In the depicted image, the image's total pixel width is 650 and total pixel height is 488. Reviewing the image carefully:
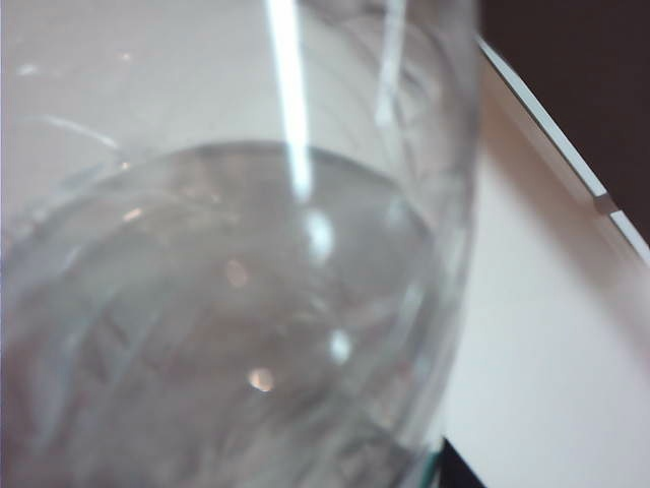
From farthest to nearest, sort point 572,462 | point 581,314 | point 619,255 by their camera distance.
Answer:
1. point 619,255
2. point 581,314
3. point 572,462

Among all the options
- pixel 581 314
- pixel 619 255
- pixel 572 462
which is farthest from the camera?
pixel 619 255

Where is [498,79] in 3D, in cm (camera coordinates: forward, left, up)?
(50.5, -18.2, 17.7)

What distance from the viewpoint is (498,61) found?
51.3 centimetres

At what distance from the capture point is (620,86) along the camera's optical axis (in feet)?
1.382

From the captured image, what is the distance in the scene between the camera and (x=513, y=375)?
1.274ft

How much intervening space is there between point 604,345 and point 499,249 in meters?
0.152

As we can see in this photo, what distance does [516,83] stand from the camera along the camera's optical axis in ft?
1.699

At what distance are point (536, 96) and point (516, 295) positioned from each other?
0.213m

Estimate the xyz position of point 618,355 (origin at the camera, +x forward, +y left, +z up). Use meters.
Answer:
(0.463, -0.287, -0.113)

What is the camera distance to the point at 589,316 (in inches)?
18.07

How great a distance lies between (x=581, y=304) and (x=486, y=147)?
0.180 meters

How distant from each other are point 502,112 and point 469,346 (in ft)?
0.852

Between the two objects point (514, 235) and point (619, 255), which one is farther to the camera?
point (619, 255)

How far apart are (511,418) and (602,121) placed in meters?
0.295

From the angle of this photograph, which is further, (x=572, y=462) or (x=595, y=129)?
(x=595, y=129)

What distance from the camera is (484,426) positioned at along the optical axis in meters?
0.359

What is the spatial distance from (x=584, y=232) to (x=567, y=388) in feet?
0.572

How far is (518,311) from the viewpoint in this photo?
1.356 ft

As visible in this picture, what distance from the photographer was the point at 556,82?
45.8 centimetres

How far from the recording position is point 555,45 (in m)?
0.437

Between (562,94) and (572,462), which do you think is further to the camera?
(562,94)

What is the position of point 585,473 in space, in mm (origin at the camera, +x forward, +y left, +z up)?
(397, -218, -198)
